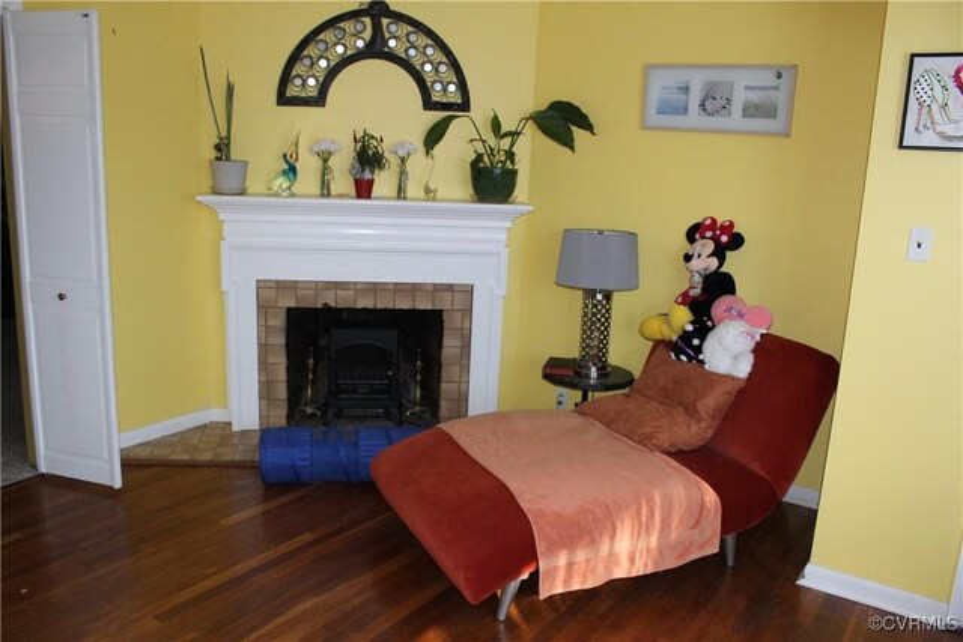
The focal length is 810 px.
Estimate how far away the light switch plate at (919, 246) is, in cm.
252.1
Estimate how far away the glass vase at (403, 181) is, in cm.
405.1
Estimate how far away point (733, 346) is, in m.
3.11
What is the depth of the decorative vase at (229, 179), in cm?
385.5
